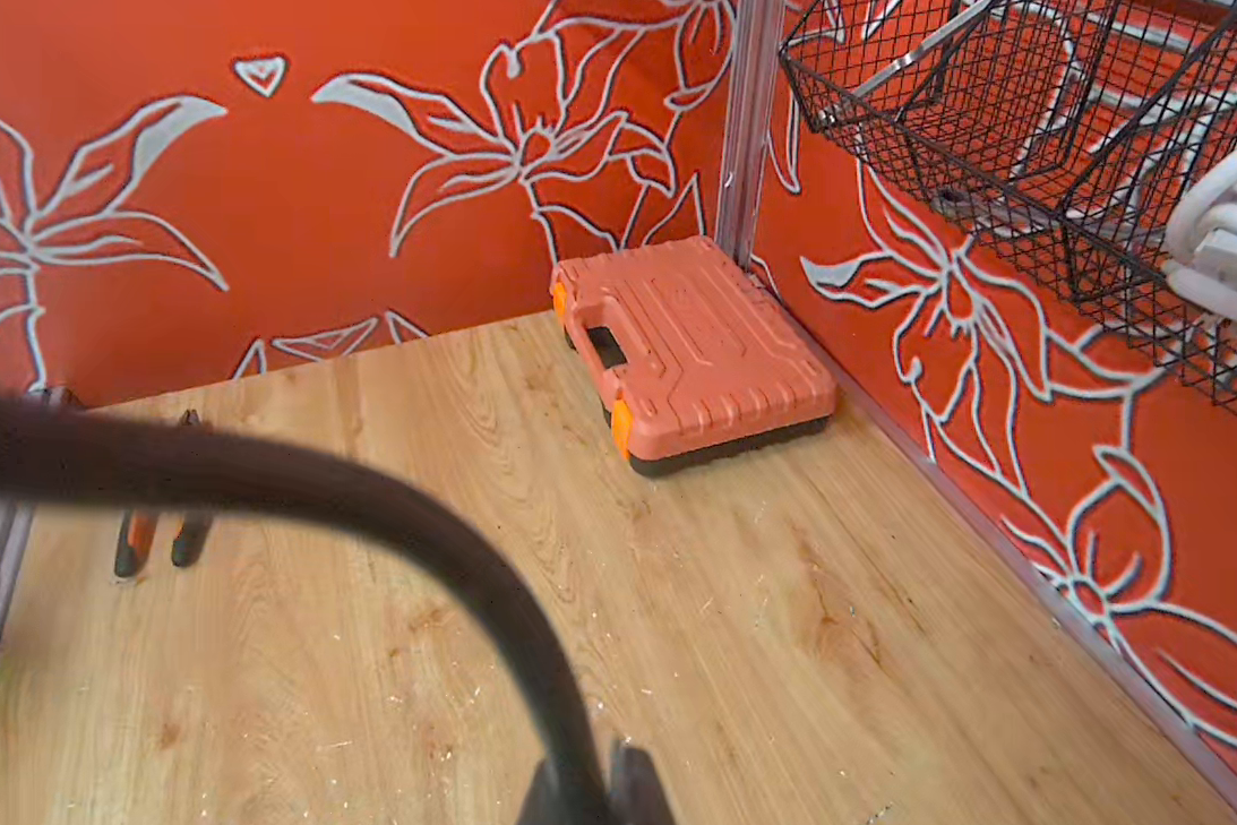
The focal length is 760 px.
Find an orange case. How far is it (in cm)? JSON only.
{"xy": [721, 375], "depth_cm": 66.2}
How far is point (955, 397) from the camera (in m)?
0.645
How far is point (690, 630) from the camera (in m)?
0.536
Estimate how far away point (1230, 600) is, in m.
0.462
